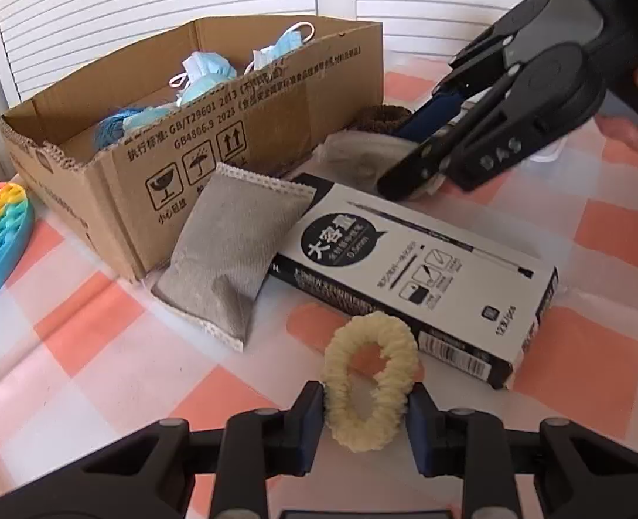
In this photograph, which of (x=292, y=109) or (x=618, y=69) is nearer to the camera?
(x=618, y=69)

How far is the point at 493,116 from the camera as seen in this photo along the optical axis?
179 mm

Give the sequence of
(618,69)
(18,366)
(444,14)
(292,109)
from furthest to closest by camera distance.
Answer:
(444,14) → (292,109) → (18,366) → (618,69)

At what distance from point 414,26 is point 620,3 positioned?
1.436 ft

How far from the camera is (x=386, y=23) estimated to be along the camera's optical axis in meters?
0.510

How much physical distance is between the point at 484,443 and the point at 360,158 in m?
0.211

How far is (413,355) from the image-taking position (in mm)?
142

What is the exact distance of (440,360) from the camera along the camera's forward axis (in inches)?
6.93

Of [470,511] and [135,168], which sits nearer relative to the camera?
[470,511]

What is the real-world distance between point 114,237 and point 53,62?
0.750m

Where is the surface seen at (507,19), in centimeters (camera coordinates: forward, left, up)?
(22.4, -11.1, 15.2)

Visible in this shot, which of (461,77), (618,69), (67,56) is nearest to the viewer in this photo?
(618,69)

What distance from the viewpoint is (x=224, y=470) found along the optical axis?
7.4 centimetres

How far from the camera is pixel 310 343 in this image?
0.192m

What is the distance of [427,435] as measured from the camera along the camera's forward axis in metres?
0.100

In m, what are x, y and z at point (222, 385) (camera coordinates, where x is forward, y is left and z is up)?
(0.181, 0.042, -0.054)

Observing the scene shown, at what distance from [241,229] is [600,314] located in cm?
18.0

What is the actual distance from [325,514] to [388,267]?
0.467ft

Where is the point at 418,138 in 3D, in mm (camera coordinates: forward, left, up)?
(264, -61, 77)

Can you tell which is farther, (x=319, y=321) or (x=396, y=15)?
(x=396, y=15)

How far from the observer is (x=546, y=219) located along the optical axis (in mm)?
239

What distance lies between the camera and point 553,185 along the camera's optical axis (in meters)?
0.264

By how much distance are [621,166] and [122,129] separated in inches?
15.59
